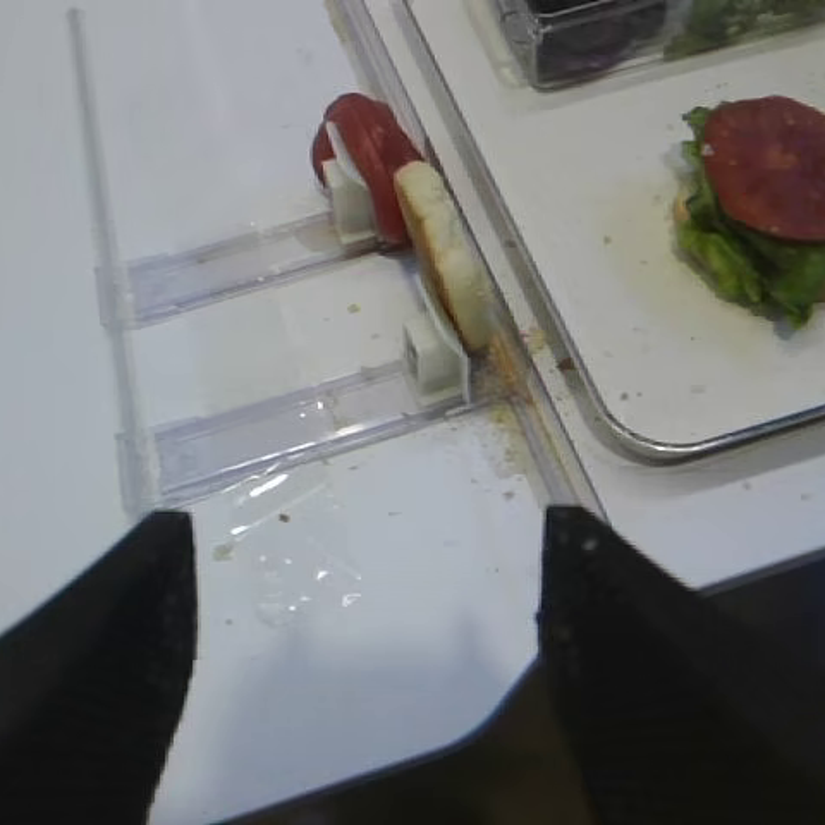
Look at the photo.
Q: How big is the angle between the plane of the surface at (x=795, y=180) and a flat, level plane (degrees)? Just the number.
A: 8
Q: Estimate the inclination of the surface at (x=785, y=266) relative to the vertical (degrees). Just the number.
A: 48
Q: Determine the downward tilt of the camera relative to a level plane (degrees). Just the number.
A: 60
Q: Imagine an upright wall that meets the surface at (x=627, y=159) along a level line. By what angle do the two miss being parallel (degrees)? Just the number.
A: 89
